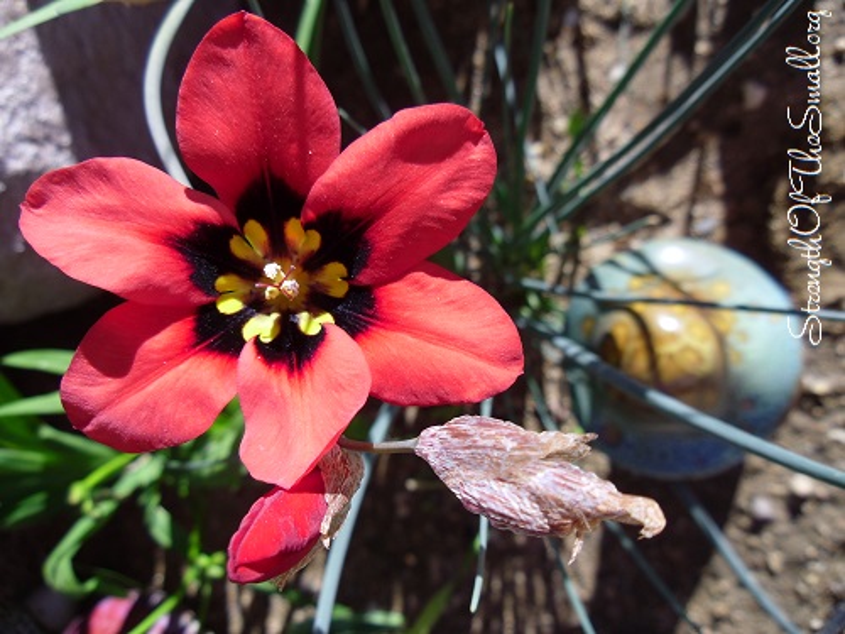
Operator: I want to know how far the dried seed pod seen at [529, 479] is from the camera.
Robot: 5.0 in
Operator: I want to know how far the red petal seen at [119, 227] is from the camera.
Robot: 5.5 in
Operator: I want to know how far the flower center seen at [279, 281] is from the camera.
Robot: 6.2 in
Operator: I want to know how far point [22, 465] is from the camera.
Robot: 7.8 in
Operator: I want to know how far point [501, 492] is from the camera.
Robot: 5.0 in
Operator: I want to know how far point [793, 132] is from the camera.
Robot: 9.2 in
